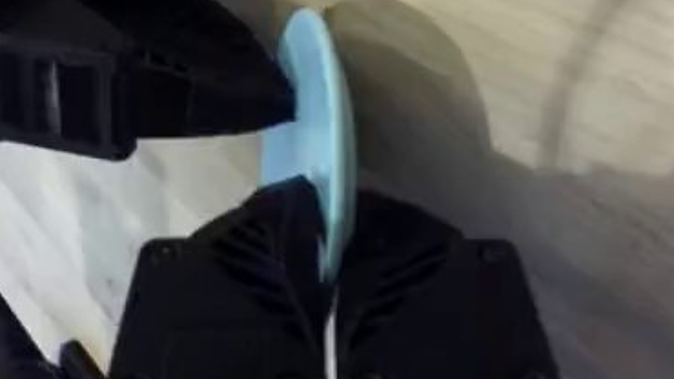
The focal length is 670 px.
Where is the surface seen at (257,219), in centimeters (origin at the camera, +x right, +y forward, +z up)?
(-2.0, 16.8, -0.7)

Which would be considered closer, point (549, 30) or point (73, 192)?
point (549, 30)

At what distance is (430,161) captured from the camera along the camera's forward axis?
22.1cm

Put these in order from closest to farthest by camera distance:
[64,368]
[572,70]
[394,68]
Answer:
[572,70]
[394,68]
[64,368]

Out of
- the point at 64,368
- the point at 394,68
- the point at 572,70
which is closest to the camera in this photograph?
the point at 572,70

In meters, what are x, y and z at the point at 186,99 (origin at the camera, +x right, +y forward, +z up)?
(-0.049, 0.214, 0.029)

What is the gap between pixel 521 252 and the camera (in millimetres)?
208

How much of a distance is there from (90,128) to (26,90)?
2.2 cm

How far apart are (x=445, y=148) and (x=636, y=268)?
2.59 inches

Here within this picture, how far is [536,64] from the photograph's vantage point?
0.610 feet

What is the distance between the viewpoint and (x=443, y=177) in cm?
22.0

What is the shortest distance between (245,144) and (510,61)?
5.21 inches

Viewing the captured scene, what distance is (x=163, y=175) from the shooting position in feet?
1.11

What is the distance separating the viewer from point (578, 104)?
0.18 meters

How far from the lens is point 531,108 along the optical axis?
0.19 meters

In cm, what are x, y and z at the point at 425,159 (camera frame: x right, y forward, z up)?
(2.9, 22.2, 1.0)

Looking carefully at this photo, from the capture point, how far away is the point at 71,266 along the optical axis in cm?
45.7

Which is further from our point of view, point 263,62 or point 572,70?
point 263,62

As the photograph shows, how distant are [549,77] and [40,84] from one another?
0.15 metres

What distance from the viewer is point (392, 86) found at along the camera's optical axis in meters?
0.22

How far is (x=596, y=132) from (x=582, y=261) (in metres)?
0.04

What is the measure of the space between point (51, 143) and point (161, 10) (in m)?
0.07

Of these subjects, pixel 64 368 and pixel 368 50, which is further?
pixel 64 368
